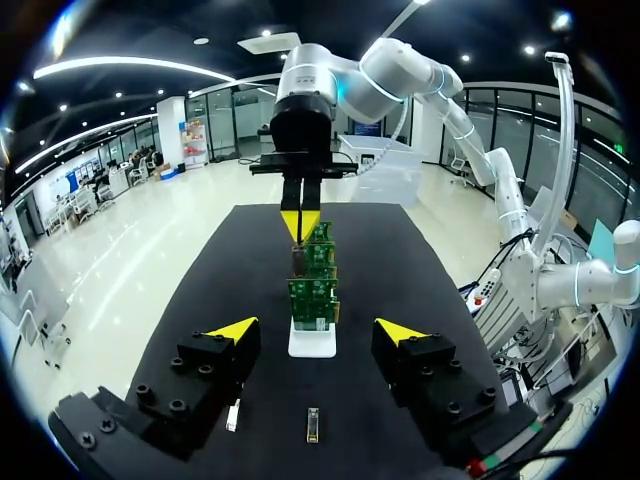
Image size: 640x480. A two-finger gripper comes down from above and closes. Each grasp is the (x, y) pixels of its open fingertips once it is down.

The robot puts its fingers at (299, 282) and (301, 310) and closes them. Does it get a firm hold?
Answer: Yes

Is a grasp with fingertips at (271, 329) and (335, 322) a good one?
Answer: No

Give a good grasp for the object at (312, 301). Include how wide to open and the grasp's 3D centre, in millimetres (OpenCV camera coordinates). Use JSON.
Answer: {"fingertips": [[283, 297], [340, 293]], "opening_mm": 78, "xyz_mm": [-13, 70, 276]}

